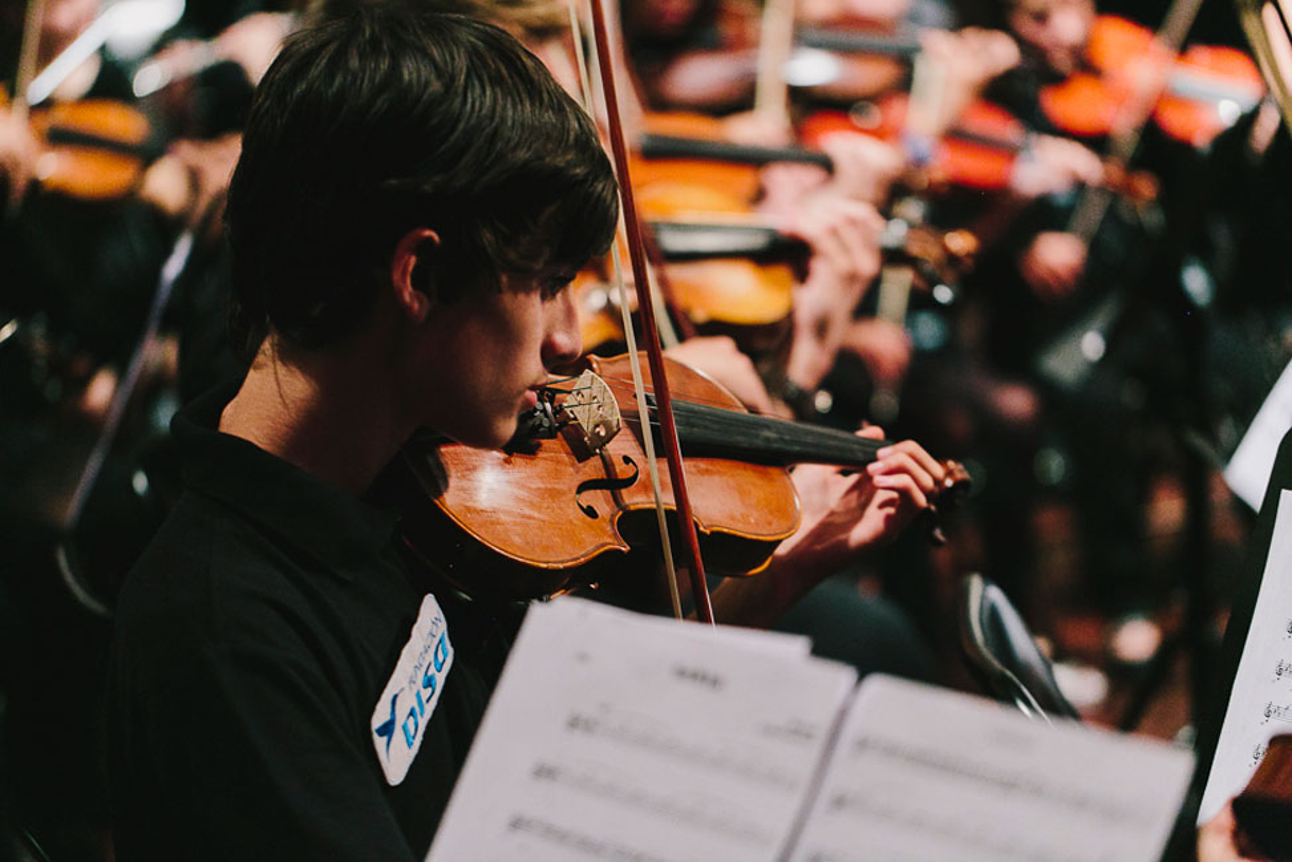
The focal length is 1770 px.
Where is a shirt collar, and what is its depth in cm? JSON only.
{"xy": [278, 490], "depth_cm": 82.8}
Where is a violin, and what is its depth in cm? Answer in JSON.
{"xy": [607, 486], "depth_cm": 97.9}
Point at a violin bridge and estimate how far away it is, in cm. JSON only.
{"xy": [592, 412], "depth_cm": 98.9}
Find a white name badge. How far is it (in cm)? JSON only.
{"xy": [412, 692], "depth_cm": 85.4}
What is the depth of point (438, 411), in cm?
86.8
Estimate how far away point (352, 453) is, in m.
0.872
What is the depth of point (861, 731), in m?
0.639
